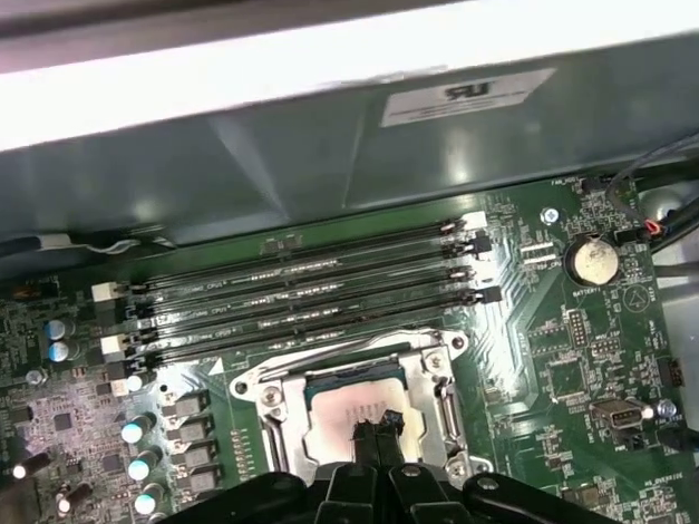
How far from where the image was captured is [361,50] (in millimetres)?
42

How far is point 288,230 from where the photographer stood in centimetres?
19.2

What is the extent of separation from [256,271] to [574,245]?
14.1cm

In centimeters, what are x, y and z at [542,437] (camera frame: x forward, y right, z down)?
(19.4, 8.6, 7.8)

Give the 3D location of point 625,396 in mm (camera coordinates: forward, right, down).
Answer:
(198, 125, 61)

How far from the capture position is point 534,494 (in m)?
0.102

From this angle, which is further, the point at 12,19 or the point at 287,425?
the point at 287,425

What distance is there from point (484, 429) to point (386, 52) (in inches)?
7.33

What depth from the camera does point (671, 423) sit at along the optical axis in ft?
0.648

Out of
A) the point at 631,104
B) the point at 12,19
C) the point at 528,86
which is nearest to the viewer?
the point at 12,19

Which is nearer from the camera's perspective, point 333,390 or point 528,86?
point 528,86

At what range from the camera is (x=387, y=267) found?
0.192 meters

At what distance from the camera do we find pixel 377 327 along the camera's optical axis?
19.1cm

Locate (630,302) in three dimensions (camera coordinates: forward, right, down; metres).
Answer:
(0.200, 0.128, 0.019)

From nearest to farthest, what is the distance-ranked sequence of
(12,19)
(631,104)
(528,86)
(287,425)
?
(12,19) < (528,86) < (631,104) < (287,425)

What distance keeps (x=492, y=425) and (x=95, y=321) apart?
178 millimetres

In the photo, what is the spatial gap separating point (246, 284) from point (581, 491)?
0.174 m

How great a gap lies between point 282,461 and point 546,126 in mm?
158

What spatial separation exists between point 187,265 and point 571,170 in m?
0.172

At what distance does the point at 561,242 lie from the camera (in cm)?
19.9

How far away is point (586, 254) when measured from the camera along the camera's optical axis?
0.193m

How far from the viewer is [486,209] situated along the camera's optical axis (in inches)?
7.80

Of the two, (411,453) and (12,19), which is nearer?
(12,19)
